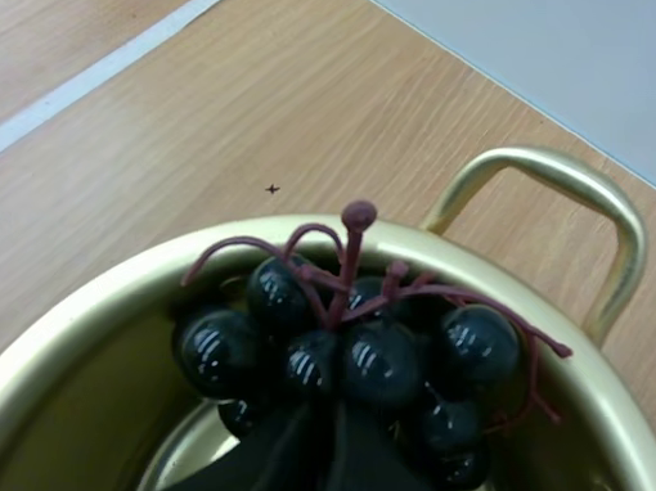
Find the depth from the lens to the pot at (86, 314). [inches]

Maybe 4.5 inches.

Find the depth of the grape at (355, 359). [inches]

Maybe 4.0 inches.

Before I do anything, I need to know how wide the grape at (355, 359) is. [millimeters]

17 millimeters wide.

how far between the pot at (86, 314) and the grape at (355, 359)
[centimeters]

Straight line: 6.5 centimeters.

